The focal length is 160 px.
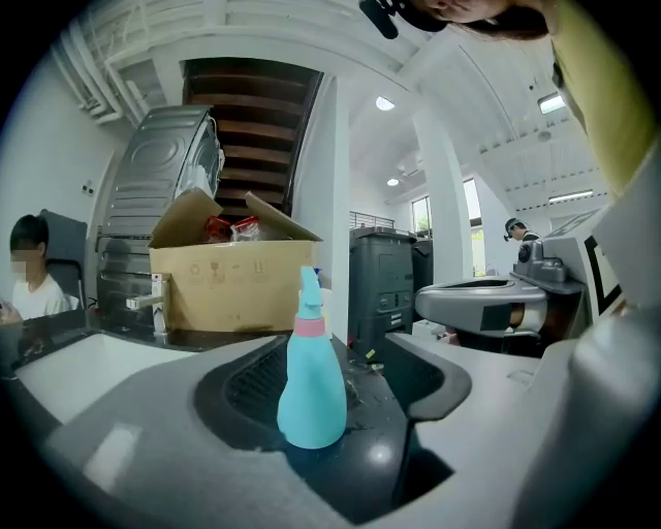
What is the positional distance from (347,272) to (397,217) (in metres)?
6.747

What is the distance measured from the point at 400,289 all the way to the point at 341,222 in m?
0.629

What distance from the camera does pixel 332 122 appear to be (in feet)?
2.798

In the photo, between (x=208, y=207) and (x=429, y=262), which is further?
(x=429, y=262)

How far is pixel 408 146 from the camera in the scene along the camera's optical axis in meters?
4.011

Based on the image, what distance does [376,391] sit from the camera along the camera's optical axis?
203 mm

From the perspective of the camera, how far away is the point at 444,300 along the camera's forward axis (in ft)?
0.343

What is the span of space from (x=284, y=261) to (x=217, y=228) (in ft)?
1.811

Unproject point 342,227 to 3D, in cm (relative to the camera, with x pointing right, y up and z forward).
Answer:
(4.7, 17.5, 77.7)

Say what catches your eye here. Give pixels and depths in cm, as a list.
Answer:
- bottle (312,377): 12.7 cm

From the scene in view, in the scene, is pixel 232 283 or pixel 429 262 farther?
pixel 429 262

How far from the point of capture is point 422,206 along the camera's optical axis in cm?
642.7

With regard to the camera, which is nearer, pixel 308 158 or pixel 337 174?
pixel 337 174

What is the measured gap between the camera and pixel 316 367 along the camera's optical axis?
13.0 cm

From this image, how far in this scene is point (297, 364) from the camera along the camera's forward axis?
0.131m

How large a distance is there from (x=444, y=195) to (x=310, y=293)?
130.8cm

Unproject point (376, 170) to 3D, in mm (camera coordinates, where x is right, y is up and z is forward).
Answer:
(1702, 3584, 5491)

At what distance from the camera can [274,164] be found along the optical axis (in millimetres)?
1570
